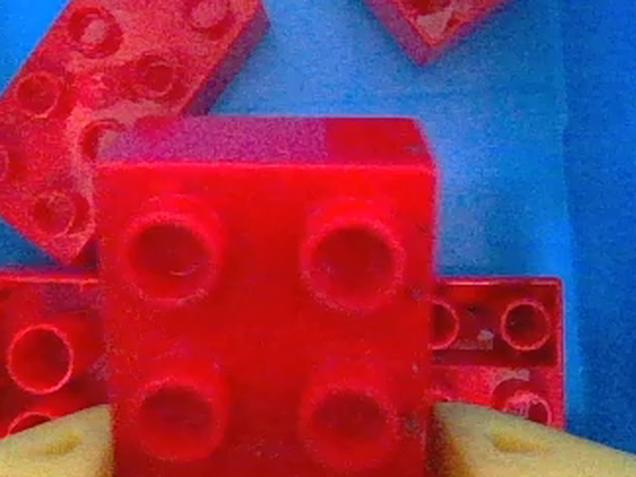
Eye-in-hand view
Prompt: The gripper needs to line up with the held red brick @ (264, 330); what side-to-side move does that take?
Response: Left by 0.2 centimetres.

Prompt: How much higher or lower than the tool line is the held red brick @ (264, 330), as seen by the wrist camera?
A: up by 2.5 centimetres B: down by 2.5 centimetres
Response: A

